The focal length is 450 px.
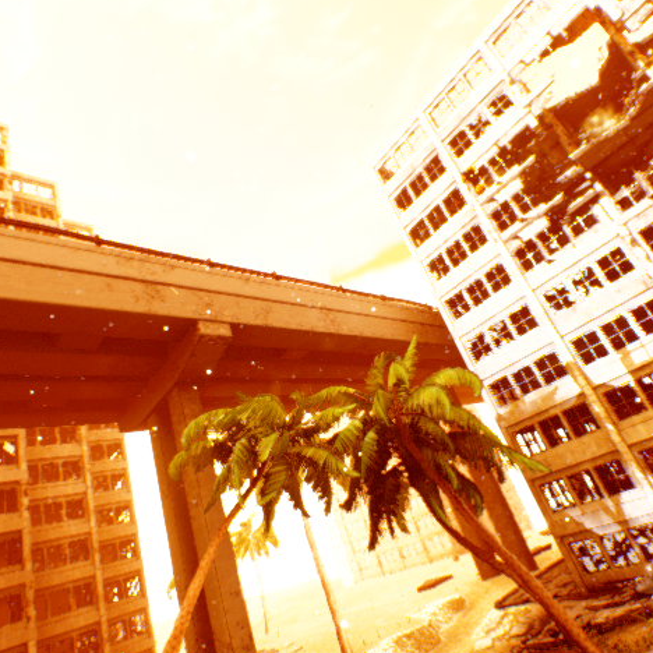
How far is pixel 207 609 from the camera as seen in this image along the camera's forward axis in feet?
63.4

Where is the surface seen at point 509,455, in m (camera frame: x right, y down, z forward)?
(6.88, 4.91, 16.80)

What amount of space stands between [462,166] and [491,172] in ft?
6.83

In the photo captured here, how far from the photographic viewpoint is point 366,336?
27.7m

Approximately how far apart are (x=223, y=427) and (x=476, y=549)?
10.8 metres

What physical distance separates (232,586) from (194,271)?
14.0 m

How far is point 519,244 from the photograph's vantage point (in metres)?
26.2

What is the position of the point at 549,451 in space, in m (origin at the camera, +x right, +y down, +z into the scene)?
(11.75, 6.70, 23.76)

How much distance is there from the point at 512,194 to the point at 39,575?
3877 centimetres

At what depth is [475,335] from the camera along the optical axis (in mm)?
27560

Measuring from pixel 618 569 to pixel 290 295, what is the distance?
825 inches

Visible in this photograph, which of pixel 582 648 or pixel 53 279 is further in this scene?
pixel 53 279

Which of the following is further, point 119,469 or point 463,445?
point 119,469

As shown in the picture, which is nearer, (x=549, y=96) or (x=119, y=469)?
(x=549, y=96)

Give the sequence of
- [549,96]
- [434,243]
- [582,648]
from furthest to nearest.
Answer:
[434,243], [549,96], [582,648]

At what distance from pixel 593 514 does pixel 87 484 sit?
33.7m

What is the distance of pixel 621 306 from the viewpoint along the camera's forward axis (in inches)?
875

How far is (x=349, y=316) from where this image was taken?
2739cm

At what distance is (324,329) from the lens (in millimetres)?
25379

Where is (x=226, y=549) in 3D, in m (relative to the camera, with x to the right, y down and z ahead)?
(-4.35, 9.69, 18.53)

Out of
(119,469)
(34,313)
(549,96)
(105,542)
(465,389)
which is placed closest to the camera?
(34,313)

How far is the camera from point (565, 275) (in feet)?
79.4

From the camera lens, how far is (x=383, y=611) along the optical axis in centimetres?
3495
